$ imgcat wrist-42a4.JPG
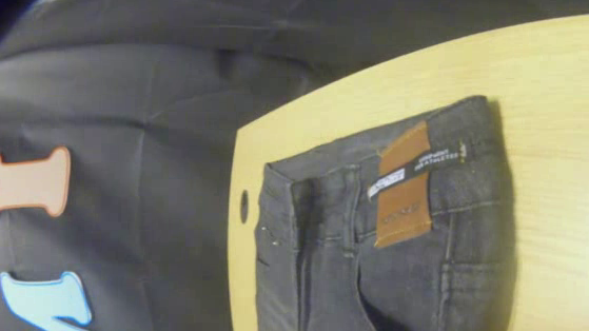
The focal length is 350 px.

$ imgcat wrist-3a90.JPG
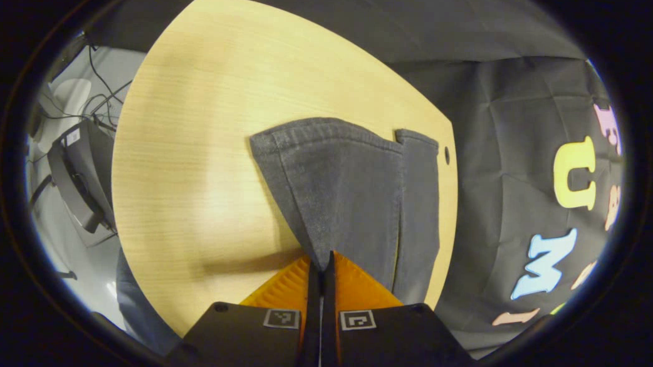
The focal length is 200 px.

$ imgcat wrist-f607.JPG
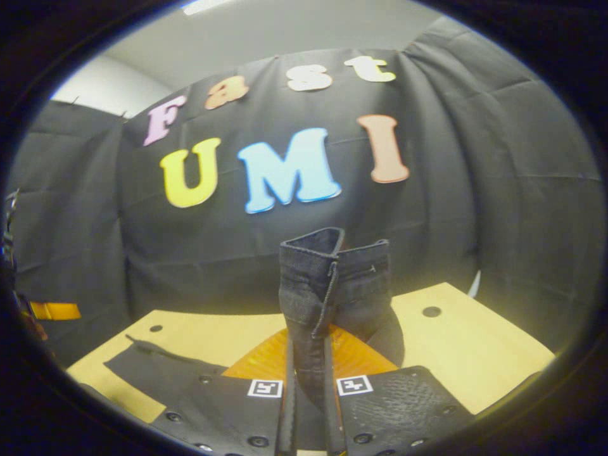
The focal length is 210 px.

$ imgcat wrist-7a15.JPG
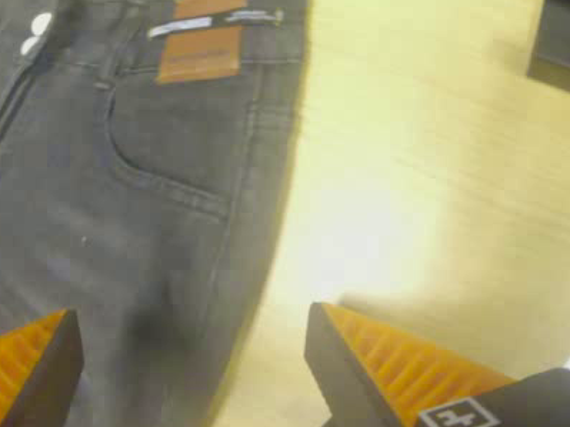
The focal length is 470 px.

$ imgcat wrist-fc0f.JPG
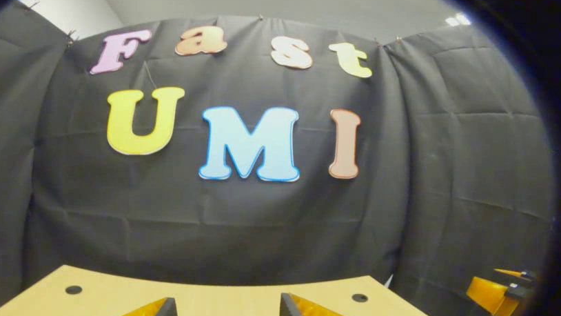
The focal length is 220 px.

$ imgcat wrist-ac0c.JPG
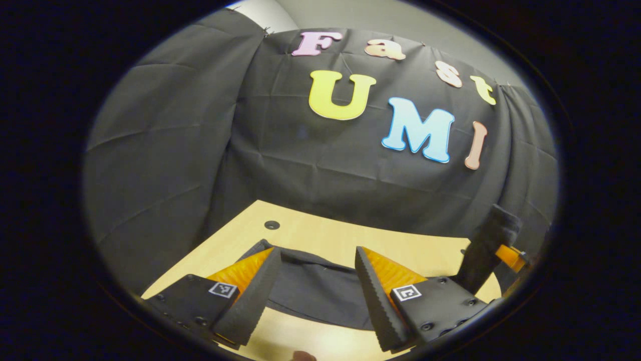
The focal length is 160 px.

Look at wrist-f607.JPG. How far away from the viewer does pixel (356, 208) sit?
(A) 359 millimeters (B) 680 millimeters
(B) 680 millimeters

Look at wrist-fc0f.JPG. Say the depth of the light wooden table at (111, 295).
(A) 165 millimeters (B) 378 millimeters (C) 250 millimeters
(B) 378 millimeters

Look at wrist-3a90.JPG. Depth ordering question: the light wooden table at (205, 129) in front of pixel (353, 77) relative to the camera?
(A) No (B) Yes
(B) Yes

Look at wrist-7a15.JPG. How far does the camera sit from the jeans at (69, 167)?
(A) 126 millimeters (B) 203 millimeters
(B) 203 millimeters

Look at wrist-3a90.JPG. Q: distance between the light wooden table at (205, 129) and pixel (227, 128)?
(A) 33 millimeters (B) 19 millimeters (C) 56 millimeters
(B) 19 millimeters

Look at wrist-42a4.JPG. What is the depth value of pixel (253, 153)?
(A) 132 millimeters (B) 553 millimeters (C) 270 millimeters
(B) 553 millimeters

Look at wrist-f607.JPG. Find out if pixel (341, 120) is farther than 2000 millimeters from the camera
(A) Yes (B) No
(B) No

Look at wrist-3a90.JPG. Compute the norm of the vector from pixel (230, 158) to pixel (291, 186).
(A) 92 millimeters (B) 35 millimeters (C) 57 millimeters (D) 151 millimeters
(C) 57 millimeters

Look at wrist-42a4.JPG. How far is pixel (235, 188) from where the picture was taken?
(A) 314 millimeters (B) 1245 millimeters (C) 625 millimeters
(C) 625 millimeters

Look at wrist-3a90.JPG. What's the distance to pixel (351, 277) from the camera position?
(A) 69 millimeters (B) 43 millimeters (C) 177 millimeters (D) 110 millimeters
(D) 110 millimeters

